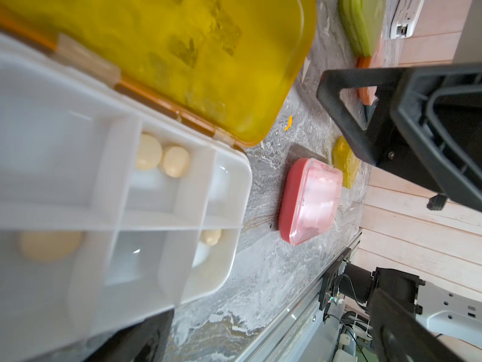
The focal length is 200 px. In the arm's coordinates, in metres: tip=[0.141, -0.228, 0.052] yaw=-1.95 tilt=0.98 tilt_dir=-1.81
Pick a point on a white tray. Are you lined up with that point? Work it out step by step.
White tray: at (65, 128)
Going straight down, the gripper lands at: (212, 264)
Gap right in the picture ≈ -0.044 m
Gap up in the picture ≈ 0.075 m
Picture right, in the arm's axes = (cos(yaw), sin(yaw)) = (cos(-1.95), sin(-1.95)) = (-0.370, -0.929)
Picture up, in the arm's axes = (-sin(yaw), cos(yaw)) = (0.929, -0.370)
Move = gap right · picture right + gap up · picture up = -0.044 · (-0.370, -0.929) + 0.075 · (0.929, -0.370) = (0.086, 0.013) m
Target = tip + move = (0.141, -0.228) + (0.086, 0.013) = (0.227, -0.215) m
Length of the move = √(0.086² + 0.013²) = 0.087 m
Lined up (within 0.02 m)? 0.087 ≥ 0.02, so no
